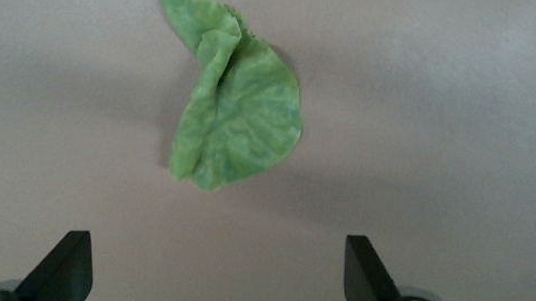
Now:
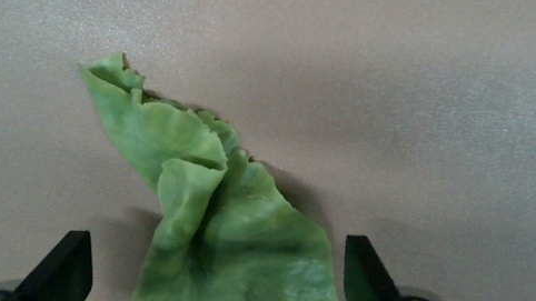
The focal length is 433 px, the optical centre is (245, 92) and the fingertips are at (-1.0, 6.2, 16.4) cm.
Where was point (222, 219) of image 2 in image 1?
[237, 67]
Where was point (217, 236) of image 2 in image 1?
[234, 77]
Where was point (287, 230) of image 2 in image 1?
[275, 74]
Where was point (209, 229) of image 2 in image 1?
[229, 74]
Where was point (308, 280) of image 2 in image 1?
[285, 110]
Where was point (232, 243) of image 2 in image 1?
[243, 82]
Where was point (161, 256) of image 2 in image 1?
[201, 87]
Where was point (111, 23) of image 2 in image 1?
out of view
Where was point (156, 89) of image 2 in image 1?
out of view
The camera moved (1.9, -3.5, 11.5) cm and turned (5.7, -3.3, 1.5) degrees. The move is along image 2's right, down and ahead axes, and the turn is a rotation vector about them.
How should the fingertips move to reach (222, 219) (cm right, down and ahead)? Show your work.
In image 1: (237, 67)
Lens distortion: small
With the camera's turn undone = (237, 67) rotated by (-5.7, 3.3, -1.5) degrees = (262, 110)
Disparity in y = 110 − 219 = -109 px
Pixels from centre = 110 − 92 = 18 px
Depth = (focal length × move down − pixels from centre × move ahead) ÷ disparity = (433 × (-3.5) − 18 × 11.5) ÷ (-109) = (-1515.5 − 207) ÷ (-109) = -1722.5 ÷ (-109) = 15.8 cm
Right of the camera = (x − centre x) × depth ÷ focal length = (222 − 245) × 15.8 ÷ 433 = -0.8 cm
Down from the camera = (y − centre y) × depth ÷ focal length = (219 − 92) × 15.8 ÷ 433 = 4.6 cm
Offset = (right, down, depth) − fingertips = (-0.8, 4.6, 15.8) − (-1.0, 6.2, 16.4) = (0.2, -1.6, -0.6) cm
Would the fingertips close on that exact spot? maybe
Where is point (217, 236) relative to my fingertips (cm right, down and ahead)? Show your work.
In image 1: (234, 77)
Lens distortion: small
With the camera's turn undone = (234, 77) rotated by (-5.7, 3.3, -1.5) degrees = (259, 120)
Disparity in y = 120 − 236 = -116 px
Pixels from centre = 120 − 92 = 28 px
Depth = (focal length × move down − pixels from centre × move ahead) ÷ disparity = (433 × (-3.5) − 28 × 11.5) ÷ (-116) = (-1515.5 − 322) ÷ (-116) = -1837.5 ÷ (-116) = 15.8 cm
Right of the camera = (x − centre x) × depth ÷ focal length = (217 − 245) × 15.8 ÷ 433 = -1.0 cm
Down from the camera = (y − centre y) × depth ÷ focal length = (236 − 92) × 15.8 ÷ 433 = 5.3 cm
Offset = (right, down, depth) − fingertips = (-1.0, 5.3, 15.8) − (-1.0, 6.2, 16.4) = (0.0, -0.9, -0.6) cm
Would the fingertips close on that exact spot? yes
